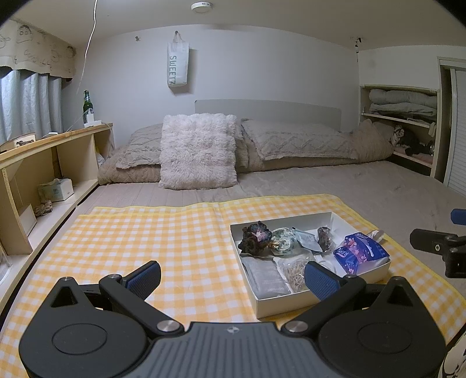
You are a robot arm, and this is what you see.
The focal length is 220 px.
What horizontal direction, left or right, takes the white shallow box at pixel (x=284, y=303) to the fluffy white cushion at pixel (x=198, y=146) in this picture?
Left.

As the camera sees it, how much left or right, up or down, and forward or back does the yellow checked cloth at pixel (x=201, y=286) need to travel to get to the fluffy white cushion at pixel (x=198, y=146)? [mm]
91 millimeters to the left, then 450 millimeters up, then 504 millimeters forward.

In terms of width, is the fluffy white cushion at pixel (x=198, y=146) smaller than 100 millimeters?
No.

